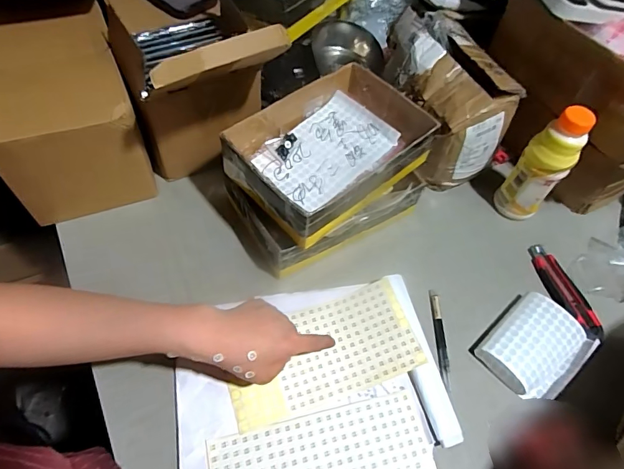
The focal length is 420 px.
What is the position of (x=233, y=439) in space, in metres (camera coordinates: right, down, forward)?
(-0.089, 0.231, 0.480)

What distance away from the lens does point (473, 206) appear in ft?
2.278

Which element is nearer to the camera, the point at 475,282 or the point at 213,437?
the point at 213,437

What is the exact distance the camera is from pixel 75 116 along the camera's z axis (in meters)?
0.512

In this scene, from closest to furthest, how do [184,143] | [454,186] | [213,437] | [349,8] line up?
1. [213,437]
2. [184,143]
3. [454,186]
4. [349,8]

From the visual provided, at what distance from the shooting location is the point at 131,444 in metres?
0.470

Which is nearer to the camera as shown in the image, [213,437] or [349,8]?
[213,437]

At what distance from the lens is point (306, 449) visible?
1.567ft

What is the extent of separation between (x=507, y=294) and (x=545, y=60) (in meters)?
0.350

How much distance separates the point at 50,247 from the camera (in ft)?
2.898

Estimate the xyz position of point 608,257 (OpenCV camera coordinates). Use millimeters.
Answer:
(446, 34, 640)

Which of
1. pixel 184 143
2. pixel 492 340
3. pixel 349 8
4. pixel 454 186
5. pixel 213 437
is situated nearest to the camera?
pixel 213 437

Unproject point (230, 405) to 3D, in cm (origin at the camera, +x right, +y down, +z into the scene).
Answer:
(-9.6, 20.0, 49.7)

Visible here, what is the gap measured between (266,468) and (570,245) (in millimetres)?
543

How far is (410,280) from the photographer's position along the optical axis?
611 millimetres

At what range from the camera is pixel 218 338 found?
423 millimetres

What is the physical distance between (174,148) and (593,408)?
64.3cm

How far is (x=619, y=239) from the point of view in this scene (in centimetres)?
66.5

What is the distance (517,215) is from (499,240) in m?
0.053

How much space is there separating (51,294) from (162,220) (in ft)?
0.850

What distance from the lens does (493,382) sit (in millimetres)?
544

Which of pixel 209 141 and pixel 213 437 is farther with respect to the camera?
pixel 209 141

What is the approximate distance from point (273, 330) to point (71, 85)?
0.407 metres
